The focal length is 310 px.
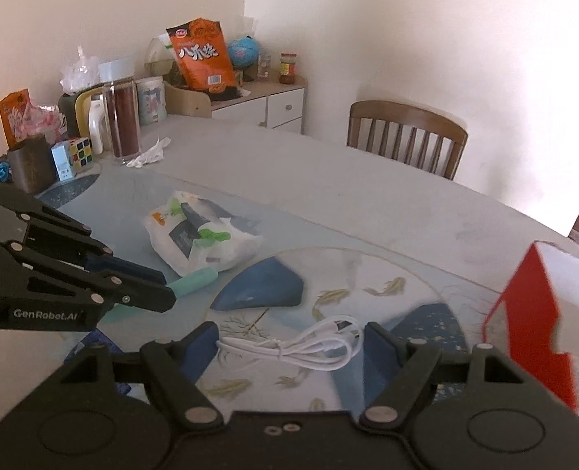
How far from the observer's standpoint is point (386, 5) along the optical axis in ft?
2.896

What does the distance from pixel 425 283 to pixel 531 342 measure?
0.159 meters

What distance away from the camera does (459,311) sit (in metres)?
0.277

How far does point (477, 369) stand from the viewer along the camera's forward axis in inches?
2.59

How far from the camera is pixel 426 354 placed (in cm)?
8.0

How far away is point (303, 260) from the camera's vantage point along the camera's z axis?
32.9 cm

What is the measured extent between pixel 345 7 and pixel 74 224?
1260 millimetres

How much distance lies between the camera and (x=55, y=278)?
11.5 cm

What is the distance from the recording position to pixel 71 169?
47.2 centimetres

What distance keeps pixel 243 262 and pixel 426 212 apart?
0.955 feet

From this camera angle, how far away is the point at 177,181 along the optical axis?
46.6 cm

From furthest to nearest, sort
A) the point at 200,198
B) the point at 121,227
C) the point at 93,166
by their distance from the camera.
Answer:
the point at 93,166 > the point at 121,227 > the point at 200,198

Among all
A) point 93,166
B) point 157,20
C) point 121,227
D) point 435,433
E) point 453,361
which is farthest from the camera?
point 157,20

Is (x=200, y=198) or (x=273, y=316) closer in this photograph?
(x=273, y=316)

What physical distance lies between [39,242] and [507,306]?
36.0 centimetres

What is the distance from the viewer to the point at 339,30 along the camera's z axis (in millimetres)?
1030

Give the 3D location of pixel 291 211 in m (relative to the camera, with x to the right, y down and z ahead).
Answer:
(0.003, -0.032, 0.408)

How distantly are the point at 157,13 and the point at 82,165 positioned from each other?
2.201 feet

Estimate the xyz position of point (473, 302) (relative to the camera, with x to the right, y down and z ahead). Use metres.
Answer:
(0.204, 0.071, 0.288)

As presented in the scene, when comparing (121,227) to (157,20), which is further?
(157,20)

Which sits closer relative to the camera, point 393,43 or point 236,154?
point 236,154

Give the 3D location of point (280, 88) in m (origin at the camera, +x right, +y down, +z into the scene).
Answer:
(-0.037, -0.585, 1.116)

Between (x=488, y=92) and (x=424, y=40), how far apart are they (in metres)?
0.304
